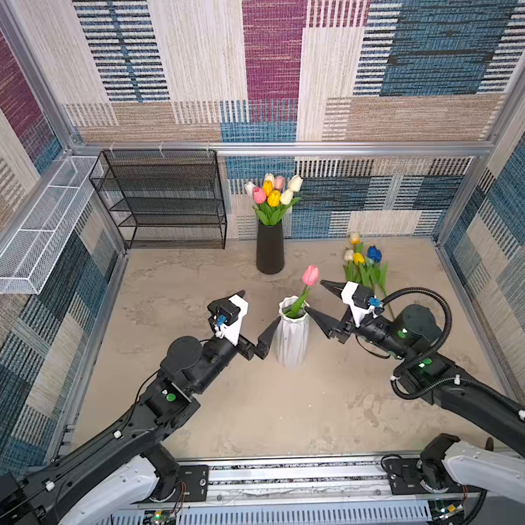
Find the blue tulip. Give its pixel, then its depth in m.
(374, 253), 1.136 m
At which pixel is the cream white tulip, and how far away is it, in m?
(296, 181), 0.931 m
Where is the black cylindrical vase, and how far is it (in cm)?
(270, 253), 112.4 cm
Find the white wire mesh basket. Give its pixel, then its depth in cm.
(71, 188), 89.1 cm
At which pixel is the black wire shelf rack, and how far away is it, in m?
(158, 199), 1.131 m
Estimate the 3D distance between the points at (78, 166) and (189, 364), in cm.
74.7
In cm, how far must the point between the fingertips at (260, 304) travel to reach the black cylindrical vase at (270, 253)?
45.6
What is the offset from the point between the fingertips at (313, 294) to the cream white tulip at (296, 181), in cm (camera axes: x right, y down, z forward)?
-1.7, -29.9, 24.8
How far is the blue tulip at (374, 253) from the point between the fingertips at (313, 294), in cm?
53.6
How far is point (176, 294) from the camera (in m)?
1.089
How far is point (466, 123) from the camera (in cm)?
95.5
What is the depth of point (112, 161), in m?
0.967
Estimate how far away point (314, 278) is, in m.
0.736
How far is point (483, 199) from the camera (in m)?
1.043
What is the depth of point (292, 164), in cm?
105.2
